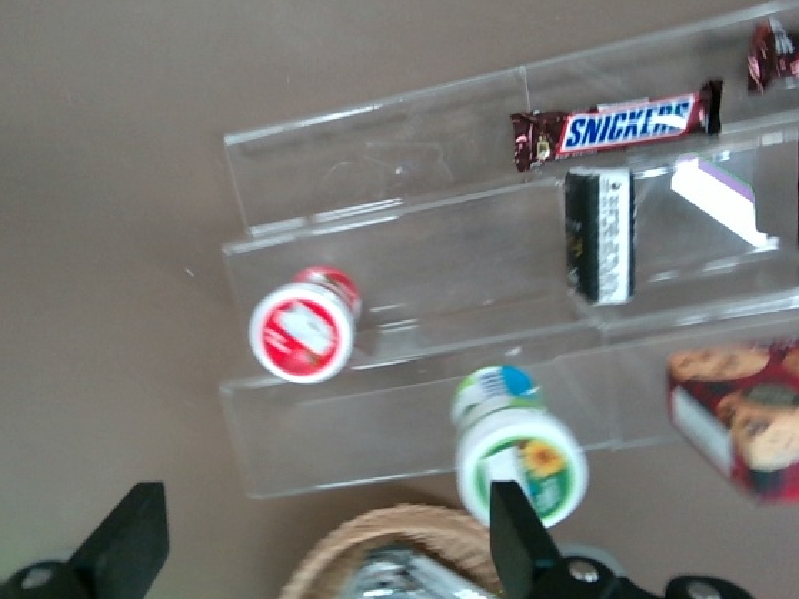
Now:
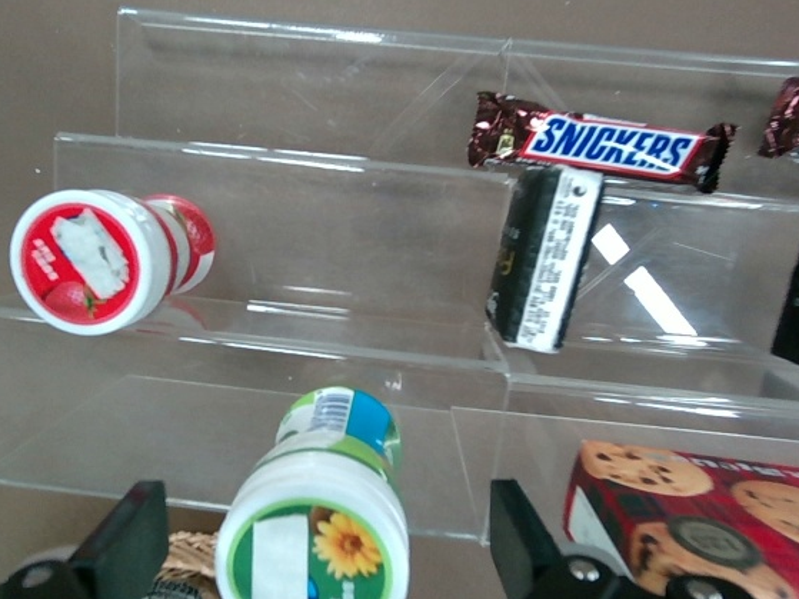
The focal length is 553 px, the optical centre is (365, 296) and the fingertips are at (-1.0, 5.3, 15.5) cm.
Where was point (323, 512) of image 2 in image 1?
[520, 443]
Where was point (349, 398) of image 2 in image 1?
[499, 372]
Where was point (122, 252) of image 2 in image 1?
[325, 321]
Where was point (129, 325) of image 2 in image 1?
[342, 366]
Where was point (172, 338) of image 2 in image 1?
[360, 367]
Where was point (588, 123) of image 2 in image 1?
[603, 114]
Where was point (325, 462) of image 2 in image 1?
[510, 414]
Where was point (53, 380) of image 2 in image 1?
[290, 418]
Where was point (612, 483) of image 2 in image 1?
[694, 382]
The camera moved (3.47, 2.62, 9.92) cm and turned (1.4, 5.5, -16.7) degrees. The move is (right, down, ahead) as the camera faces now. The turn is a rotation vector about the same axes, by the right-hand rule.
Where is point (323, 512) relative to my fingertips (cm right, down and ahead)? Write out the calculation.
In image 1: (520, 443)
Lens distortion: small
With the camera's turn undone = (520, 443) rotated by (-1.4, -5.5, 16.7) degrees = (416, 485)
Disparity in x = 416 − 323 = 93 px
Pixels from centre = 416 − 365 = 51 px
Depth = (focal length × move right − pixels from centre × move ahead) ÷ disparity = (553 × 3.47 − 51 × 9.92) ÷ 93 = (1918.91 − 505.92) ÷ 93 = 1412.99 ÷ 93 = 15.2 cm
Right of the camera = (x − centre x) × depth ÷ focal length = (323 − 365) × 15.2 ÷ 553 = -1.2 cm
Down from the camera = (y − centre y) × depth ÷ focal length = (512 − 296) × 15.2 ÷ 553 = 5.9 cm
Offset = (right, down, depth) − fingertips = (-1.2, 5.9, 15.2) − (-1.0, 5.3, 15.5) = (-0.2, 0.6, -0.3) cm
Between the fingers? yes
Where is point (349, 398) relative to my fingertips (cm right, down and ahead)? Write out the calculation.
In image 1: (499, 372)
Lens distortion: small
With the camera's turn undone = (499, 372) rotated by (-1.4, -5.5, 16.7) degrees = (416, 412)
Disparity in x = 416 − 349 = 67 px
Pixels from centre = 416 − 365 = 51 px
Depth = (focal length × move right − pixels from centre × move ahead) ÷ disparity = (553 × 3.47 − 51 × 9.92) ÷ 67 = (1918.91 − 505.92) ÷ 67 = 1412.99 ÷ 67 = 21.1 cm
Right of the camera = (x − centre x) × depth ÷ focal length = (349 − 365) × 21.1 ÷ 553 = -0.6 cm
Down from the camera = (y − centre y) × depth ÷ focal length = (398 − 296) × 21.1 ÷ 553 = 3.9 cm
Offset = (right, down, depth) − fingertips = (-0.6, 3.9, 21.1) − (-1.0, 5.3, 15.5) = (0.4, -1.4, 5.6) cm
Between the fingers? no
